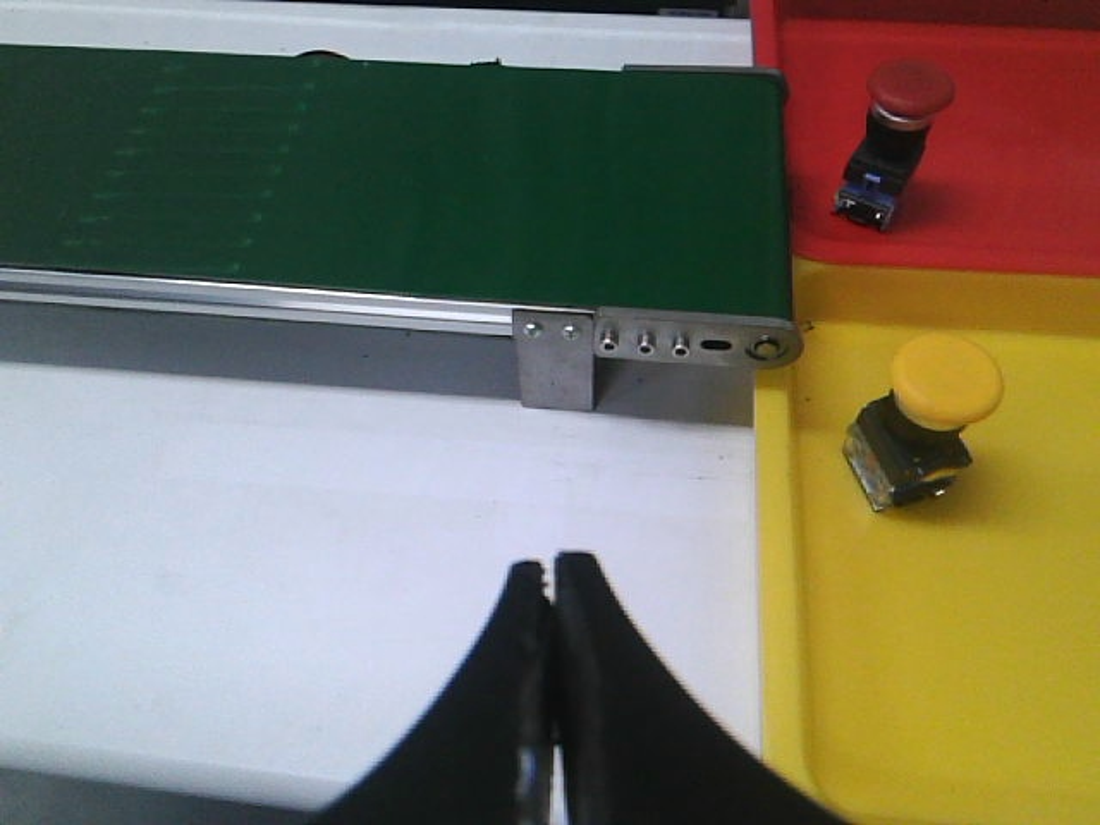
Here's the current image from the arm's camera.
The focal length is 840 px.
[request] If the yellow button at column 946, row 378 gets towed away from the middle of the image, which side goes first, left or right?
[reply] right
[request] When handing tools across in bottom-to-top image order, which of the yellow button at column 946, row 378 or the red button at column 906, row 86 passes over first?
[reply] the yellow button
